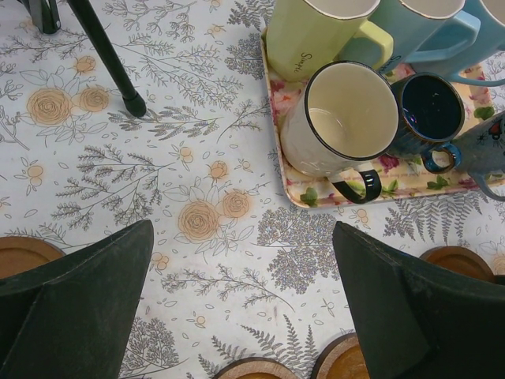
Q1. If the dark blue cup @ (430, 104) should be pushed toward the yellow-green cup @ (309, 31), do the fingers go on its left or right side in the camera image?
(1) left (2) right
A1. 2

Q2. Suppose the camera faces due south. Is the dark blue cup @ (430, 104) on the west or east side of the yellow-green cup @ (309, 31)?
(1) west (2) east
A2. 1

